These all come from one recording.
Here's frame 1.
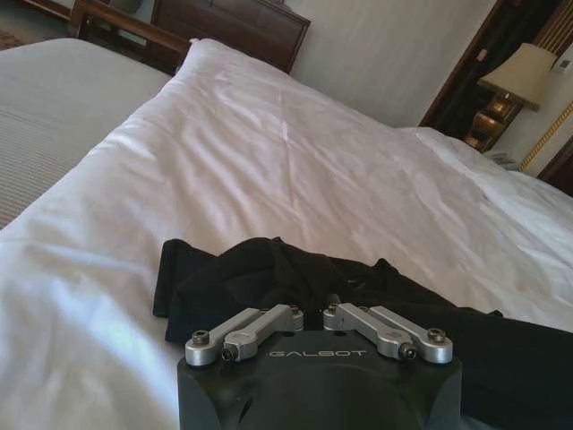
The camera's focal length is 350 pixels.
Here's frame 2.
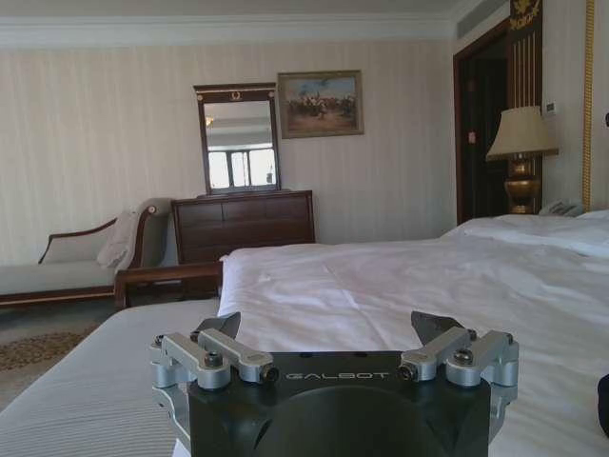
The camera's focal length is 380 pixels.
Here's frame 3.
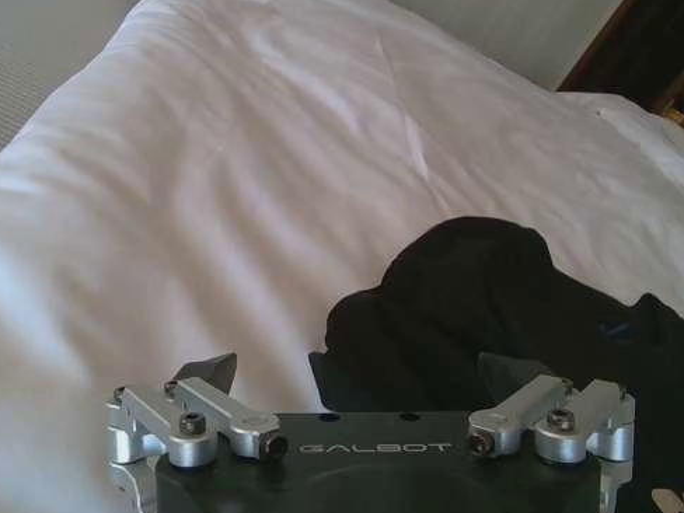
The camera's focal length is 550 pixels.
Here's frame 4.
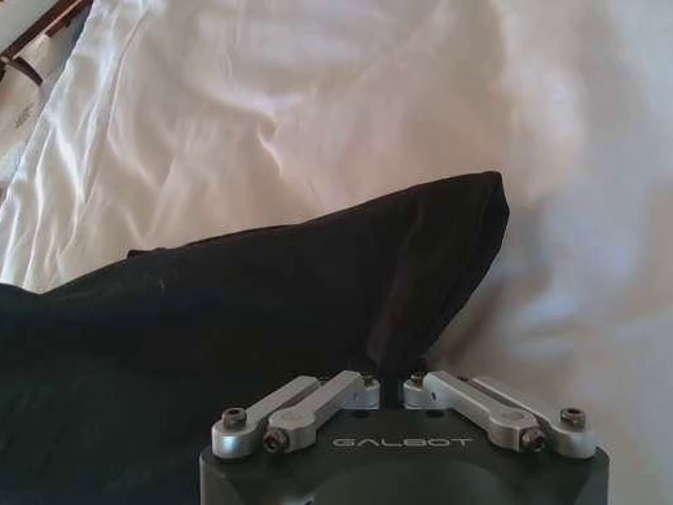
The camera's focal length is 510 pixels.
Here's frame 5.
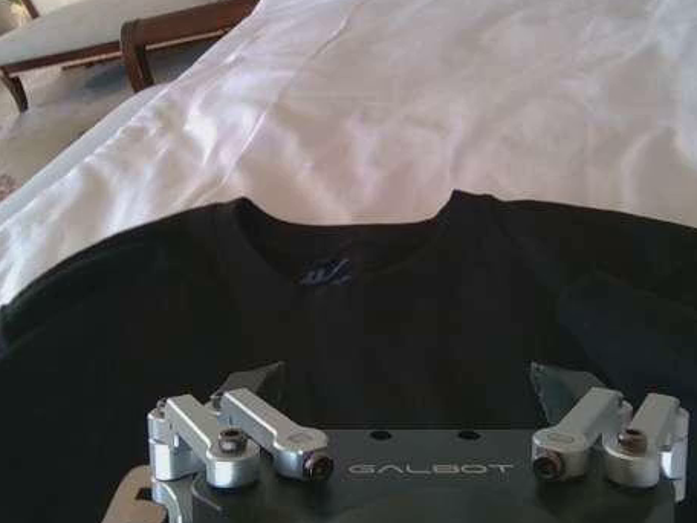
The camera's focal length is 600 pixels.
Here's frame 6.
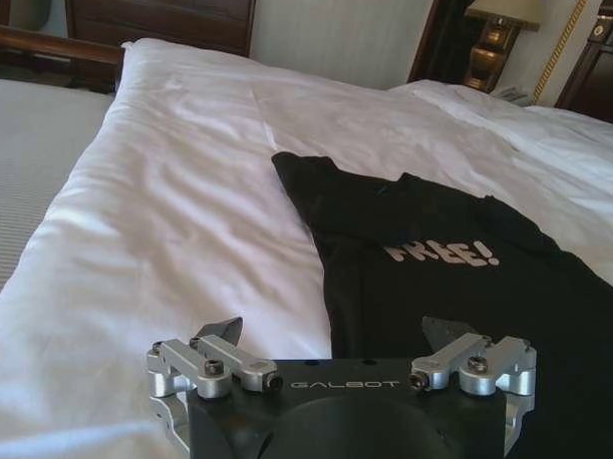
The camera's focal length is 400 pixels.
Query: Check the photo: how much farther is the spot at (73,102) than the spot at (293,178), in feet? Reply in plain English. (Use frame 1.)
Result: Close to 1 ft.
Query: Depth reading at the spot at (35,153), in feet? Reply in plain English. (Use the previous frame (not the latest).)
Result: Roughly 9 ft from the viewpoint.
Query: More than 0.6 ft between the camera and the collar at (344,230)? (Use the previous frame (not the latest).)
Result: yes
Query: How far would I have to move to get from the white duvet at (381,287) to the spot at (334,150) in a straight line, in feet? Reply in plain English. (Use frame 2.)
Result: Close to 9 ft.
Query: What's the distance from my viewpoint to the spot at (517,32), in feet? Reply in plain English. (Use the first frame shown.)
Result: The spot at (517,32) sits about 10 ft away.
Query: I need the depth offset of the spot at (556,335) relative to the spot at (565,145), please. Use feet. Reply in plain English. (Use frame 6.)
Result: Roughly -2 ft.
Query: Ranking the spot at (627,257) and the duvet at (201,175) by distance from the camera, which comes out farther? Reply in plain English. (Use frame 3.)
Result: Looks like the spot at (627,257).
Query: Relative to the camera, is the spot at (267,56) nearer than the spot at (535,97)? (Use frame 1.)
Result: no
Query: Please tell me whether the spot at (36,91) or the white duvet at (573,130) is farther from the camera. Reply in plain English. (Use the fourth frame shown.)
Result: The spot at (36,91) lies farther out.
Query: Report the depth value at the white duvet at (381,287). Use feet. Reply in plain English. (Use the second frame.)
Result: Maybe 3 ft.
